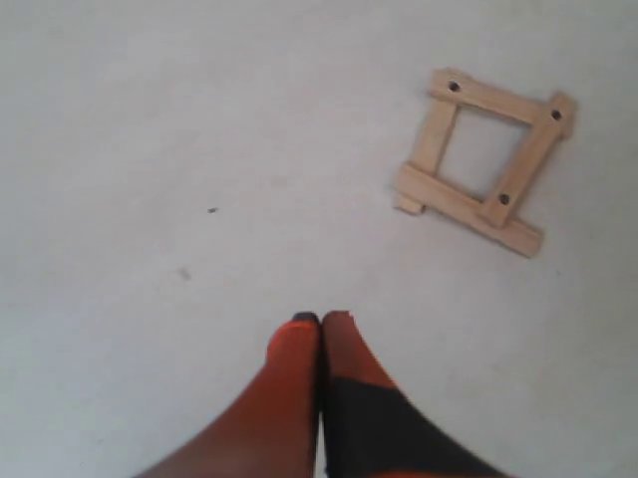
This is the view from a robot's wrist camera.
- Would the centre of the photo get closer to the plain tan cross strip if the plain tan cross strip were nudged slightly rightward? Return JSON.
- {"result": "no"}
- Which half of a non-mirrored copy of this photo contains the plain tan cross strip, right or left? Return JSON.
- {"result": "right"}
